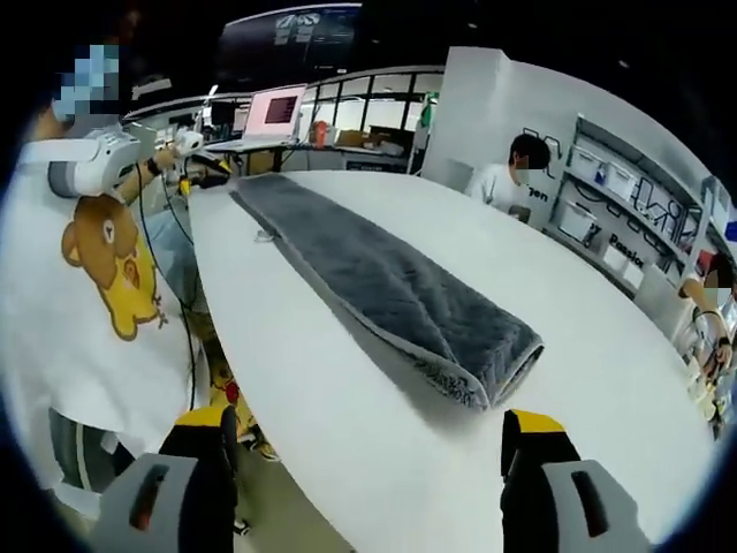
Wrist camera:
Input: What's the as-the-crow-flies distance from the point at (x=415, y=159) to the point at (x=355, y=392) (inches)? Roughly is fine. Tell me briefly.
Output: I'd say 114 inches.
Input: which of the point at (x=446, y=490) and the point at (x=229, y=120) does the camera see from farther away
Tell me briefly.
Output: The point at (x=229, y=120), I'd say.
Input: Which is at a greater distance from the camera, the point at (x=415, y=159) or the point at (x=219, y=190)? Tell me briefly.
Output: The point at (x=415, y=159) is further away.
